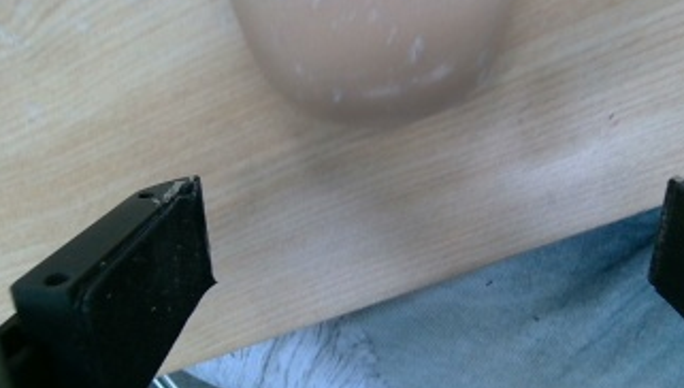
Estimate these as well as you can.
Q1. I'm trying to tell which is farther from the camera, the point at <150, 71> or the soap at <367, 28>. Reply in plain English.
A1. Measured from the camera, the farther of the point at <150, 71> and the soap at <367, 28> is the point at <150, 71>.

Q2. I'm trying to tell which is farther from the camera, the point at <567, 43> or the point at <7, 169>. Reply in plain English.
A2. Measured from the camera, the farther of the point at <567, 43> and the point at <7, 169> is the point at <7, 169>.

Q3. Tell me how far into the scene the point at <186, 69> sits, measured from the camera. I need it in centimetres. Reply in plain English.
A3. The point at <186, 69> sits 11.6 cm from the camera.

Q4. Would you say the point at <474, 205> lies more than 22 cm from where the camera is? Return a boolean.
A4. False

Q5. Checking: how far is the point at <7, 169> from the soap at <367, 28>, in centimetres? Reply in plain English.
A5. The distance from the point at <7, 169> to the soap at <367, 28> is 10.9 cm.

Q6. i need the depth for the point at <625, 209>
I need it in centimetres. Reply in plain English.
A6. The point at <625, 209> is at a depth of 12.1 cm.

Q7. The point at <625, 209> to the point at <474, 205>, how far, in centimetres? Reply in plain English.
A7. The direct distance between the point at <625, 209> and the point at <474, 205> works out to 4.2 cm.

